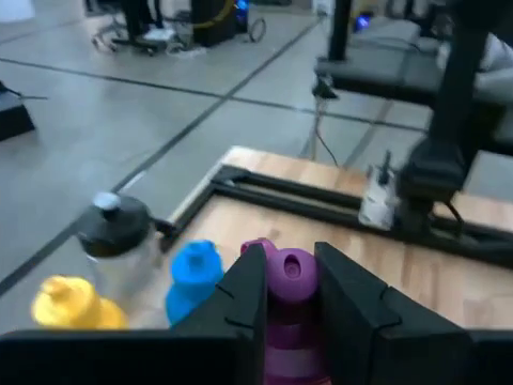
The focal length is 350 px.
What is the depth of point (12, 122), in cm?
260.4
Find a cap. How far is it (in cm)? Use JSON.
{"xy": [113, 225], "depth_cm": 31.1}
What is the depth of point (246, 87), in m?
3.332
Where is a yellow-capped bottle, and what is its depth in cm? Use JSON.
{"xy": [68, 305], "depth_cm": 27.5}
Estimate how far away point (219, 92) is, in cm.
324.4
